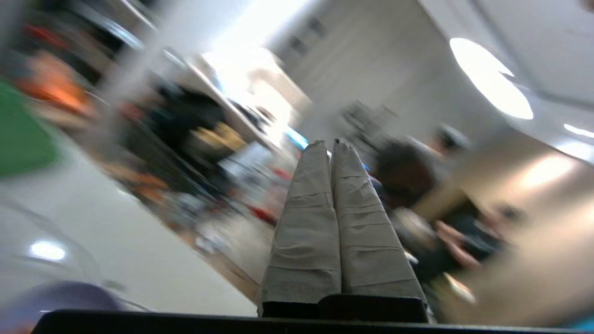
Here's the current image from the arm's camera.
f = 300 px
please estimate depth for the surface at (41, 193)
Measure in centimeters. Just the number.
61.9
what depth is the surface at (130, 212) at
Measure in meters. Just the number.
0.750
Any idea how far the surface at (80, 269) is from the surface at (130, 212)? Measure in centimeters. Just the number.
18.9
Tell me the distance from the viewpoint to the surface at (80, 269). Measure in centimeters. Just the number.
58.4
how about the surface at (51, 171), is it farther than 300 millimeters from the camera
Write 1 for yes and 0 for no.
1
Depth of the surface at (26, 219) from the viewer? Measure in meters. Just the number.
0.570
